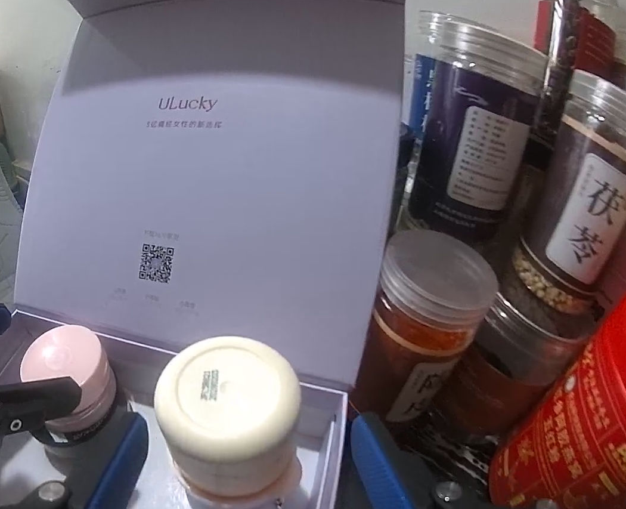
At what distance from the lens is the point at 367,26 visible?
7.04 inches

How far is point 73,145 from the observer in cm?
18.4

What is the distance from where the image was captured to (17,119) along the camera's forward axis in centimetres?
66.9

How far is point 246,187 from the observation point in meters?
0.175

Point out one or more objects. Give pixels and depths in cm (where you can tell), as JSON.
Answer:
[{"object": "cream bottle", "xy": [232, 415], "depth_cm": 10.6}, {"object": "red tin", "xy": [610, 415]}, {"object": "pink jar", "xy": [71, 373]}]

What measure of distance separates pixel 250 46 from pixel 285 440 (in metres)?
0.194

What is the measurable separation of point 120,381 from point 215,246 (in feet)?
0.374

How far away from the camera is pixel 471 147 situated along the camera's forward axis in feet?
0.548

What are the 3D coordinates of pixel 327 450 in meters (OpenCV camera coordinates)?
(0.010, 0.097, 0.166)

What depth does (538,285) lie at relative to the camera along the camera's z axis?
16.7cm

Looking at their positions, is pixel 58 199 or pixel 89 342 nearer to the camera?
pixel 89 342

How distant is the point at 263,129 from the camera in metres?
0.176

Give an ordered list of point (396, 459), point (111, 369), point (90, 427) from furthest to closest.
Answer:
point (111, 369) > point (90, 427) > point (396, 459)

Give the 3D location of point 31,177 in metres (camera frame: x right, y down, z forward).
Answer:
(-0.178, -0.060, 0.186)

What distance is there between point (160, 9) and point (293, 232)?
0.176 m

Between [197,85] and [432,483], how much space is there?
20.5cm

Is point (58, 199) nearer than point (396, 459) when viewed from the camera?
No

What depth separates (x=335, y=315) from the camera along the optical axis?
0.171 metres
